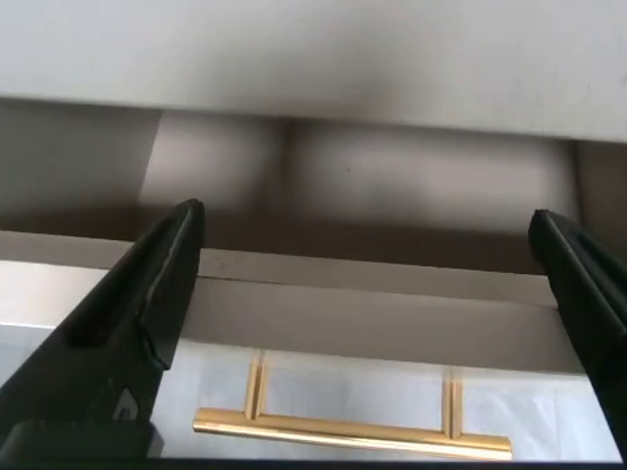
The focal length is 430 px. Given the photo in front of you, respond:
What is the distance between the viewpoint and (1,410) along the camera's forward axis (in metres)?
0.069

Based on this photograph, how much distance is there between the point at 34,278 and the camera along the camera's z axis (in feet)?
0.462

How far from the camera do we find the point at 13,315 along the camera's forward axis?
0.448ft

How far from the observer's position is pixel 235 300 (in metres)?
0.132

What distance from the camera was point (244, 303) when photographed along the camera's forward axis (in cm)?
13.1

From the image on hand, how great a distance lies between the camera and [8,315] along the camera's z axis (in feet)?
0.449
